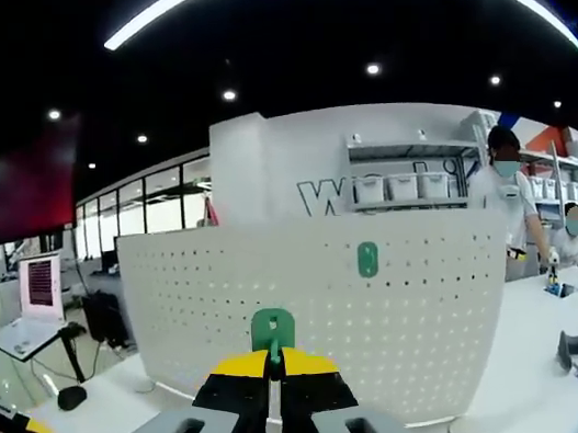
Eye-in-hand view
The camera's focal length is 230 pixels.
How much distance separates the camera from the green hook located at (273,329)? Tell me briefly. Roughly 0.12 meters.
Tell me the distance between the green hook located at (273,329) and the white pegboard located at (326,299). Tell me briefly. Straight line: 0.18 meters.
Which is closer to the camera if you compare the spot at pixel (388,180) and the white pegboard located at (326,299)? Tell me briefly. The white pegboard located at (326,299) is closer.
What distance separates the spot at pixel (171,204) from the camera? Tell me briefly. 3.85 meters from the camera.
